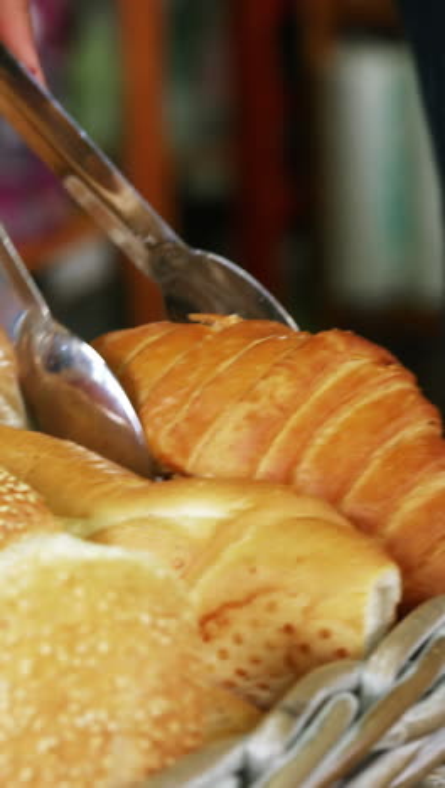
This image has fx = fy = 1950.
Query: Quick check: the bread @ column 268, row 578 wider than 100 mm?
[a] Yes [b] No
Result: [b] No
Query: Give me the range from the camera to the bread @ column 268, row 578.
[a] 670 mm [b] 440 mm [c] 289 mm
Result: [a] 670 mm
